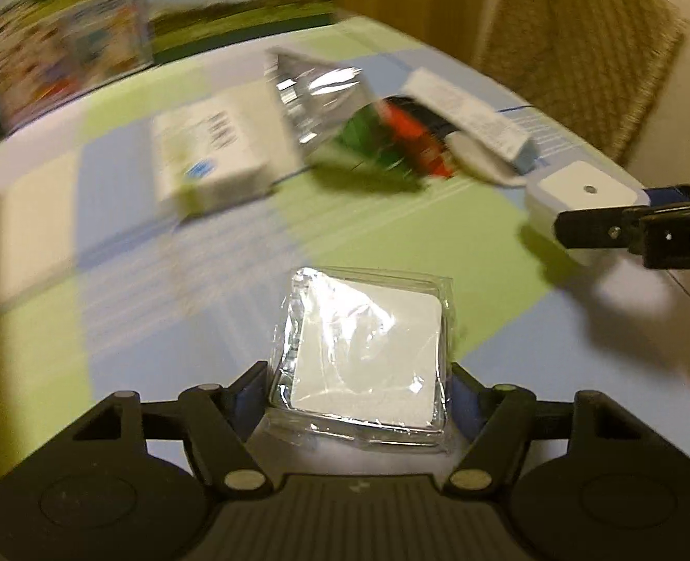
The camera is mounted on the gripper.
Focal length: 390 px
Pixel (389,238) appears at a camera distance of 0.23 meters.
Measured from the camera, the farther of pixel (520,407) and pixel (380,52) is pixel (380,52).
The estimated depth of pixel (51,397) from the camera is 0.16 meters.
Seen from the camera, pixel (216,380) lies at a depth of 0.18 meters.
